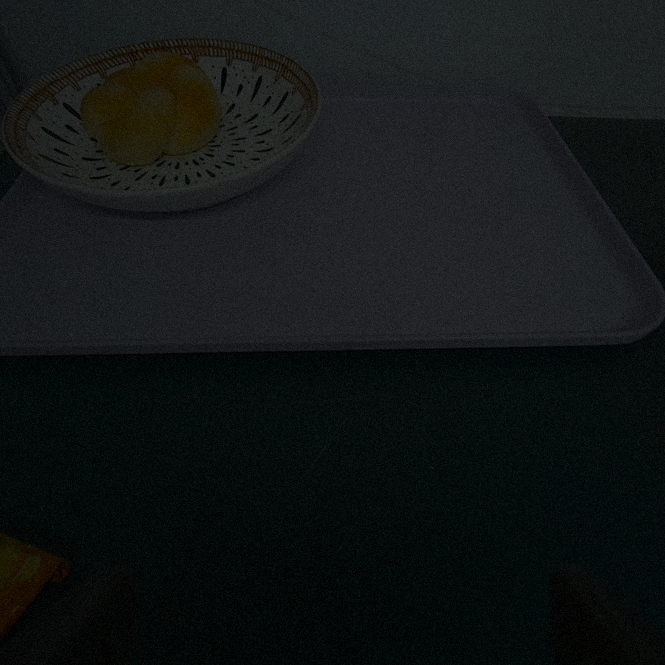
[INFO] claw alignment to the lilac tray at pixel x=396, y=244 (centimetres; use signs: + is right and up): (+3.4, +2.3)
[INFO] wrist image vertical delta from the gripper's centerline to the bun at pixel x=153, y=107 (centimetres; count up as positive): +9.3
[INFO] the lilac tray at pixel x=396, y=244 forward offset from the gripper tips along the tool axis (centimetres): 19.7
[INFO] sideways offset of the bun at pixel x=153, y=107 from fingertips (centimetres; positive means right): -12.1
